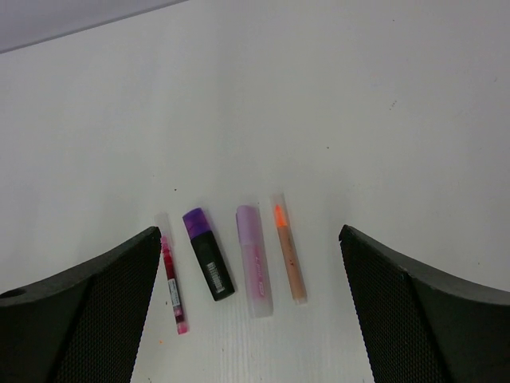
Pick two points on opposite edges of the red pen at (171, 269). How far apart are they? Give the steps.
Actual size: about 14.4 cm
Edge pixels: (160, 213), (184, 333)
Apparent size = sqrt((184 - 160)^2 + (333 - 213)^2) = 122 px
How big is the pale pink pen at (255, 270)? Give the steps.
Actual size: about 11.6 cm
Edge pixels: (246, 205), (262, 317)
Apparent size = sqrt((262 - 246)^2 + (317 - 205)^2) = 113 px
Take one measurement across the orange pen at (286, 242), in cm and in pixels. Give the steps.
Actual size: about 11.8 cm
Edge pixels: (275, 196), (301, 303)
Apparent size = sqrt((301 - 275)^2 + (303 - 196)^2) = 110 px
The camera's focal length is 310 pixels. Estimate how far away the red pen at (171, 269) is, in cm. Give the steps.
Distance = focal length * actual size / apparent size = 310 * 14.4 / 122 = 36.6 cm
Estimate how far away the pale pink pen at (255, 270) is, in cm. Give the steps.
Distance = focal length * actual size / apparent size = 310 * 11.6 / 113 = 31.8 cm
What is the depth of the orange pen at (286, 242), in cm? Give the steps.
Distance = focal length * actual size / apparent size = 310 * 11.8 / 110 = 33.3 cm
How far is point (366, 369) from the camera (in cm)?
27.3
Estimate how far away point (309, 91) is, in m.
0.397
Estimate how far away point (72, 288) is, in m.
0.081
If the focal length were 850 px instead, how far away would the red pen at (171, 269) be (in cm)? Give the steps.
Distance = focal length * actual size / apparent size = 850 * 14.4 / 122 = 100.3 cm
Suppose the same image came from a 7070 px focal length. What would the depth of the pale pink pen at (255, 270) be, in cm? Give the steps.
Distance = focal length * actual size / apparent size = 7070 * 11.6 / 113 = 725.8 cm
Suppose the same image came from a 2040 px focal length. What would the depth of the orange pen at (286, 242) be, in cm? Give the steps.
Distance = focal length * actual size / apparent size = 2040 * 11.8 / 110 = 218.8 cm
